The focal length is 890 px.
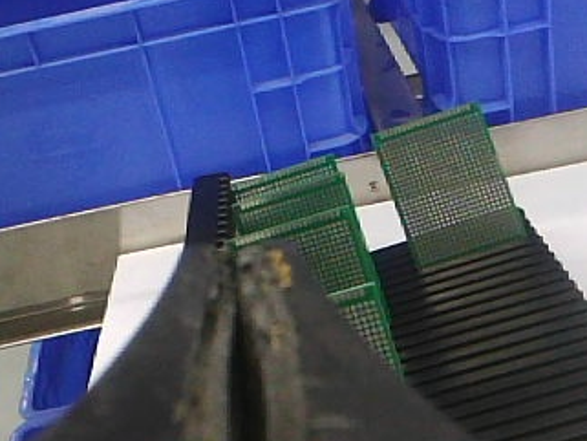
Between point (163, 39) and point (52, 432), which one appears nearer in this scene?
point (52, 432)

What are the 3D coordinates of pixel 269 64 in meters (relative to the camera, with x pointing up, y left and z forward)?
(0.102, 0.015, 0.584)

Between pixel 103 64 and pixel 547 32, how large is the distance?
0.961 feet

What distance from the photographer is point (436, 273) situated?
478 mm

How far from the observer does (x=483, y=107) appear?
0.623 metres

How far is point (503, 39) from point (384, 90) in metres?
0.126

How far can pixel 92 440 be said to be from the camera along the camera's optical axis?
0.232 ft

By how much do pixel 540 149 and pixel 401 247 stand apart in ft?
0.577

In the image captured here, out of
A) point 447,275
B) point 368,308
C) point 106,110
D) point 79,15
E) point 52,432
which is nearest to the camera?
point 52,432

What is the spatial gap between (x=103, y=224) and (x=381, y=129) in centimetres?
20.8

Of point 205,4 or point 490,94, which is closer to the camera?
point 205,4

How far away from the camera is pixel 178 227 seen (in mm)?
636

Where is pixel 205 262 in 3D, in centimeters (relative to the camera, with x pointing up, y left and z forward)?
(-0.5, 1.1, 11.0)

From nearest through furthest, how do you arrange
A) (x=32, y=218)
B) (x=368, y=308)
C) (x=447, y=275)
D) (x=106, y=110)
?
(x=368, y=308)
(x=447, y=275)
(x=106, y=110)
(x=32, y=218)

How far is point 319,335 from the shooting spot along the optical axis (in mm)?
90

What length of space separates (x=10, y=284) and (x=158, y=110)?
17.1 centimetres

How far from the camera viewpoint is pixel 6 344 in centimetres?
67.1

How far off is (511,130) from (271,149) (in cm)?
16.4

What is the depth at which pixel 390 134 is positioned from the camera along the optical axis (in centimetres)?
47.9

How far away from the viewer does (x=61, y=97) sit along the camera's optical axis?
0.580 meters

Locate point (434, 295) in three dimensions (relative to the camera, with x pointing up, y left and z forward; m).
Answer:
(-0.036, -0.070, 0.462)

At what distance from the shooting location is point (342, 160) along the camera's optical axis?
623 mm
